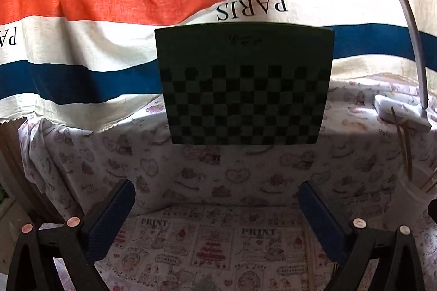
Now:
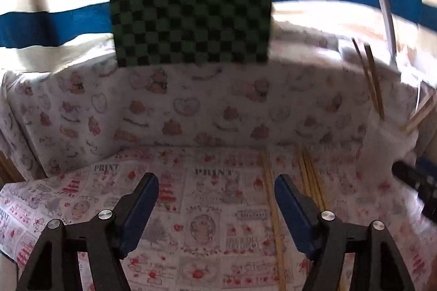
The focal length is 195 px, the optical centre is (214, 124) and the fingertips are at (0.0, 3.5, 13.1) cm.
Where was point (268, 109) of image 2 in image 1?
[310, 174]
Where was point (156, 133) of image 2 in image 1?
[206, 195]
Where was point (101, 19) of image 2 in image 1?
[147, 81]
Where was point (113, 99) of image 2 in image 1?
[164, 165]
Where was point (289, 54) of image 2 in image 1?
[333, 122]
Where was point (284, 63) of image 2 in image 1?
[330, 135]
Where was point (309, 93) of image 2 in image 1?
[348, 158]
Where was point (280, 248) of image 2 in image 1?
out of view
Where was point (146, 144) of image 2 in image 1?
[194, 203]
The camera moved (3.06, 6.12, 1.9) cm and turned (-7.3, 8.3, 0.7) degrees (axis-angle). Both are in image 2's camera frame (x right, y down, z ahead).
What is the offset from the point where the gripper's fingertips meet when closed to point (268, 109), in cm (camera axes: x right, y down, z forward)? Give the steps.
Same point in image 1: (310, 174)
Lens distortion: too large to triangulate
Depth by eye ≈ 26.7 cm
Right of the camera ≈ 7.5 cm
Down from the camera ≈ -2.2 cm
From the fingertips = (right, down, depth) − fingertips = (7.5, -2.2, 26.7) − (0.0, 3.5, 13.1) = (7.5, -5.7, 13.6) cm
Between the fingers? no
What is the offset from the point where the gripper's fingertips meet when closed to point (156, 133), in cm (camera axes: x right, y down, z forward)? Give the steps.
Same point in image 1: (206, 195)
Lens distortion: too large to triangulate
Depth by eye ≈ 28.2 cm
Right of the camera ≈ -8.7 cm
Down from the camera ≈ 1.2 cm
From the fingertips = (right, down, depth) − fingertips = (-8.7, 1.2, 28.2) − (0.0, 3.5, 13.1) = (-8.7, -2.3, 15.1) cm
Between the fingers? no
